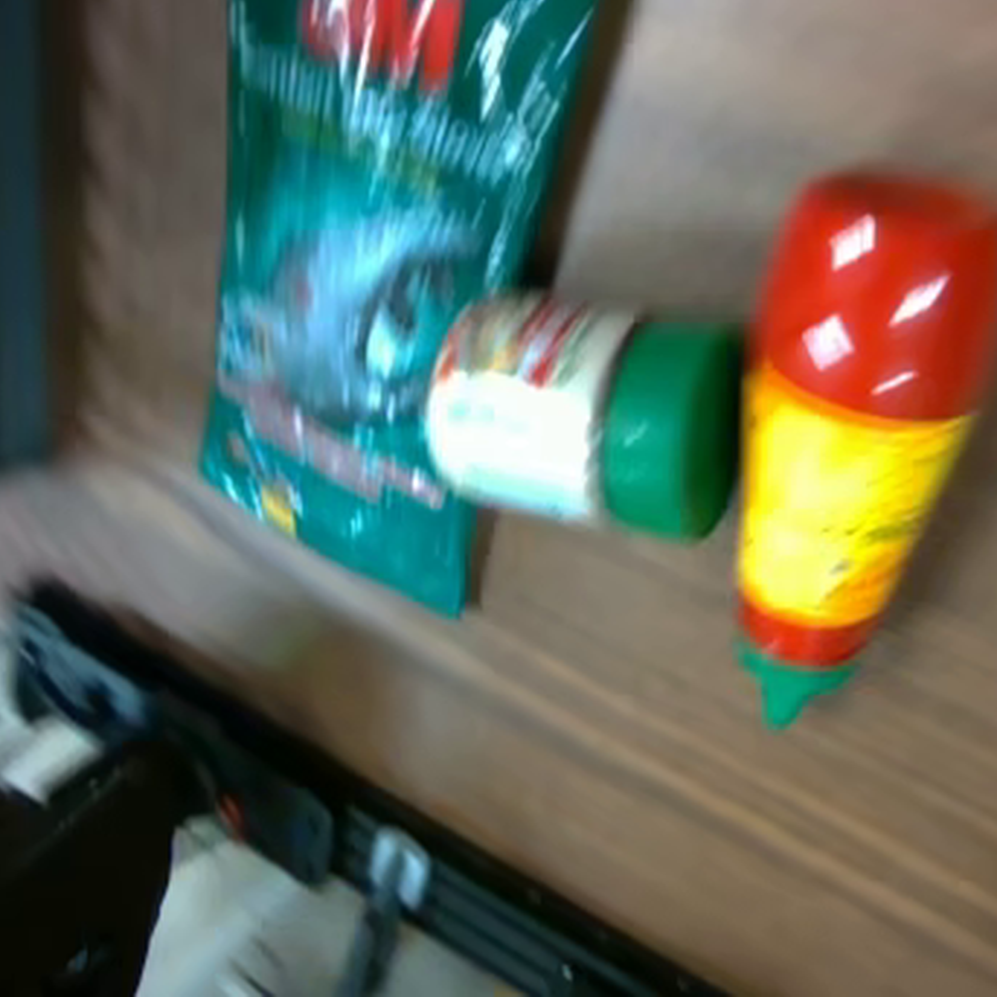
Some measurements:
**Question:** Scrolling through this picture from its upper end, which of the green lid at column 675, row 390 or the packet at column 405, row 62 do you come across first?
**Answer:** the packet

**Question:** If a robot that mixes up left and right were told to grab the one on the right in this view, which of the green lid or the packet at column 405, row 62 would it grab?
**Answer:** the packet

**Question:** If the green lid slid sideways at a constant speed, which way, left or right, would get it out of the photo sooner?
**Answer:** right

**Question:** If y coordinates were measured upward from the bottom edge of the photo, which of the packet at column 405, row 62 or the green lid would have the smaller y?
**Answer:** the green lid

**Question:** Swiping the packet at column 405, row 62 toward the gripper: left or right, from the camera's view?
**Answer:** right

